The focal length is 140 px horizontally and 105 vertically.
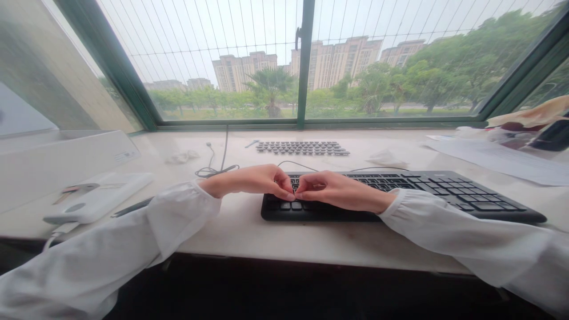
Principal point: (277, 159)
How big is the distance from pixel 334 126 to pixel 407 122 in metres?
0.41

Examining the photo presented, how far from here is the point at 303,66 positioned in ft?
1.94

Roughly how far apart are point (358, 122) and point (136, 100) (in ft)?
4.10

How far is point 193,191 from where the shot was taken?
176mm

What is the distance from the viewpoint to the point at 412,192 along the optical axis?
0.18 m

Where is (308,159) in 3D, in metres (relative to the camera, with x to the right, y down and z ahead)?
(0.099, 0.001, 0.435)

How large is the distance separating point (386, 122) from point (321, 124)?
0.36 meters

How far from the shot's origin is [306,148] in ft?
1.67

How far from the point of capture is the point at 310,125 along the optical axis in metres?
0.76

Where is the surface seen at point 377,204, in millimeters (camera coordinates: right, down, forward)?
(127, 75, 174)

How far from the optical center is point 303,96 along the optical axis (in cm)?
65.5

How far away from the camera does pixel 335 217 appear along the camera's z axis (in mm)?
216

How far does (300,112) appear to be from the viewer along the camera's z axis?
0.71 metres

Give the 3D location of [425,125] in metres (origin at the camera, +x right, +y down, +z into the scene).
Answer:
(0.821, -0.246, 0.761)

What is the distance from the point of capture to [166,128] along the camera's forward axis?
3.074 ft
